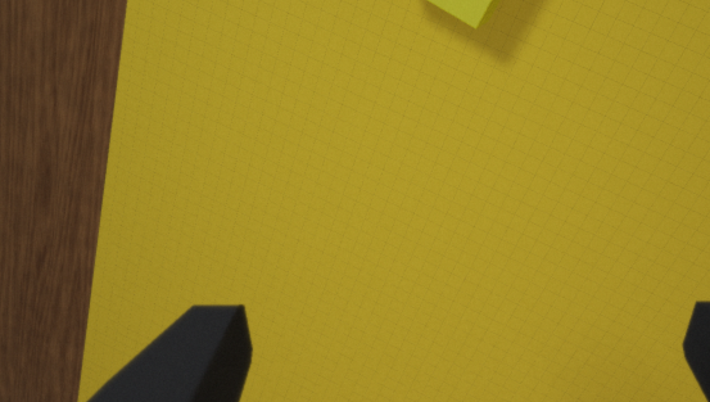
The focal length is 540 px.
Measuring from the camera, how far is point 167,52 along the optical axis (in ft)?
1.460

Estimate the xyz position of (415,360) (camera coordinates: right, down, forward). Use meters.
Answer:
(0.056, 0.140, 0.478)

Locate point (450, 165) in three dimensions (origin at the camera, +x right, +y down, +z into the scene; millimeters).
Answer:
(72, -27, 397)

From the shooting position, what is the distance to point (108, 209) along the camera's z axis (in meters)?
0.532

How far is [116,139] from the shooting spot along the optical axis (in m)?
0.497

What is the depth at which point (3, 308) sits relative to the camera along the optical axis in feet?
5.952

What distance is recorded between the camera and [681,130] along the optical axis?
330mm

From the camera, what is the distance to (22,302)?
1772mm

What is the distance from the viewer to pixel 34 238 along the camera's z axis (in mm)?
1644

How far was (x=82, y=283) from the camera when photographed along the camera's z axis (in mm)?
1650

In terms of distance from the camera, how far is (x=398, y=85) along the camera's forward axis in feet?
1.273
